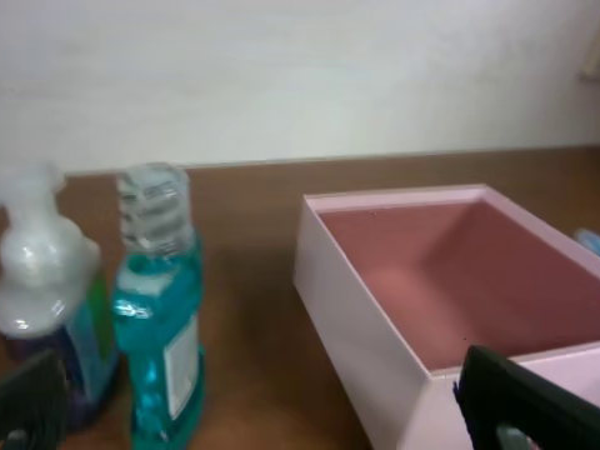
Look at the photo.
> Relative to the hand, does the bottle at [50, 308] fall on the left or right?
Left.
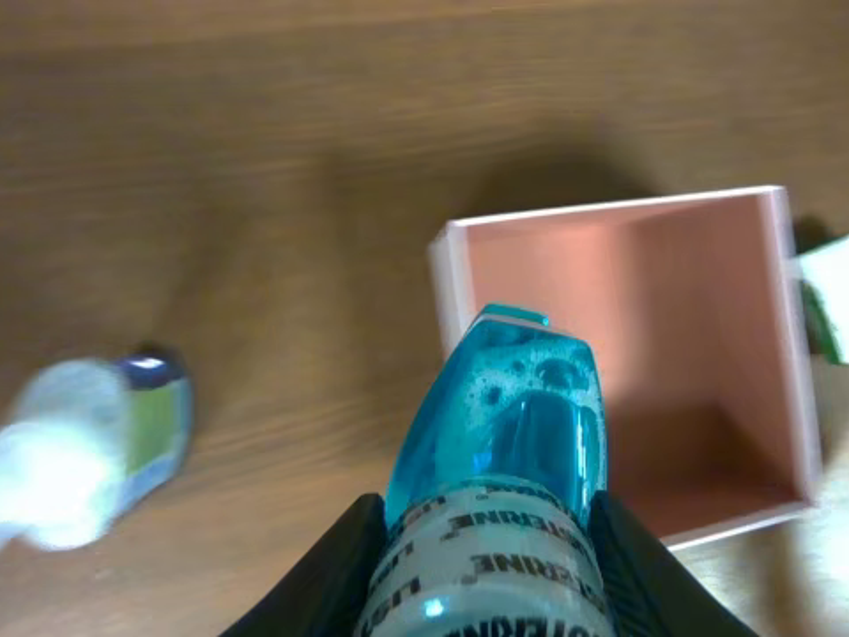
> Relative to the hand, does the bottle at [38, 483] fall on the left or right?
Left.
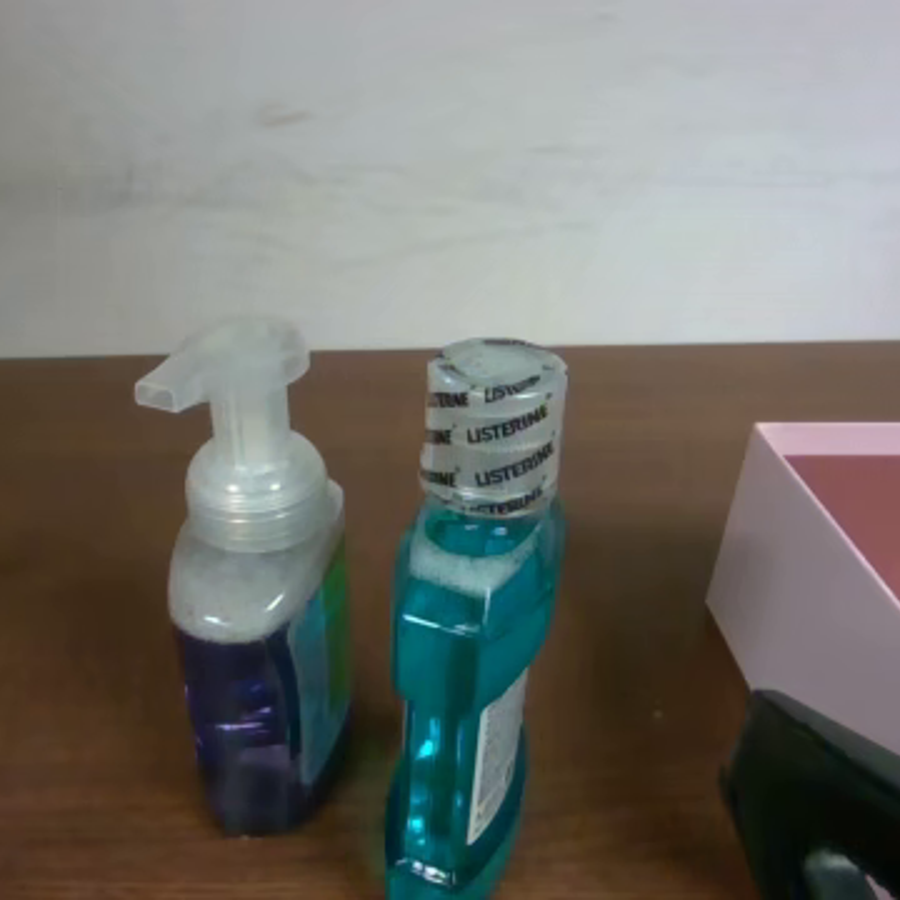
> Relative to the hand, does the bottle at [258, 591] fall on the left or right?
Left.
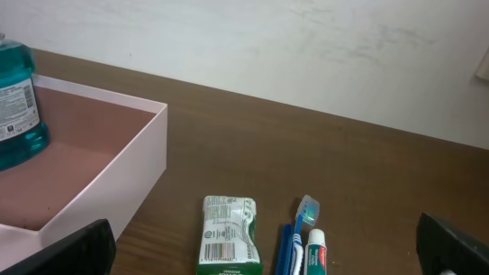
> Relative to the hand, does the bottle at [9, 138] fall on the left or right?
Left.
